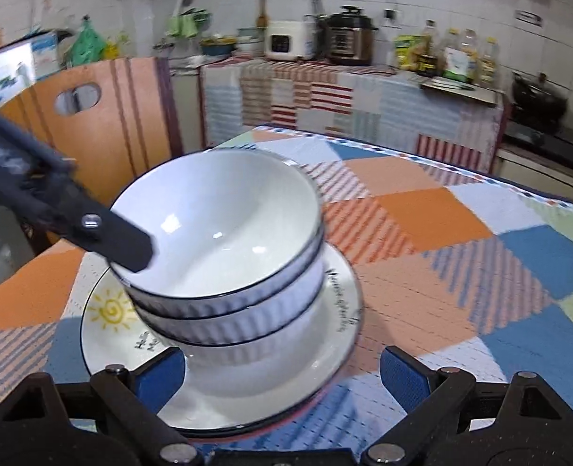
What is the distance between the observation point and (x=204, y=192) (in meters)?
0.223

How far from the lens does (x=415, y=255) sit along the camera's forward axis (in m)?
0.352

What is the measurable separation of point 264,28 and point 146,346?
1835mm

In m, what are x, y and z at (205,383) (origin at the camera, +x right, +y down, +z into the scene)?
(-0.052, 0.094, 0.205)

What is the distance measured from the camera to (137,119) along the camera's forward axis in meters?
0.652

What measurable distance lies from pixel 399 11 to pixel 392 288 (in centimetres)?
154.4

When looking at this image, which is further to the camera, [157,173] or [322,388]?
[157,173]

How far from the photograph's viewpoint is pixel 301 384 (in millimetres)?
189

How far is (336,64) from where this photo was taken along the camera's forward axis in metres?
1.445

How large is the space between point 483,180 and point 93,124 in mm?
701

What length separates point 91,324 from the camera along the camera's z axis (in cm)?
22.0

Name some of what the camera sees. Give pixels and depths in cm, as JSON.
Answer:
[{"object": "white plate", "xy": [107, 323], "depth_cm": 23.4}]

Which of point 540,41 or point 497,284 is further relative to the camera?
point 540,41

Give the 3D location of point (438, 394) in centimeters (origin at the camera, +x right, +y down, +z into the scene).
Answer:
(3.6, 3.7, 7.1)

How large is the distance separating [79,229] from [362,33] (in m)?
1.561

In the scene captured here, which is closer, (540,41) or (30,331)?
(30,331)

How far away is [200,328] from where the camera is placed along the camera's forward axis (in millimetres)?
154

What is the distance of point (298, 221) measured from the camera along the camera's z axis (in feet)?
0.640
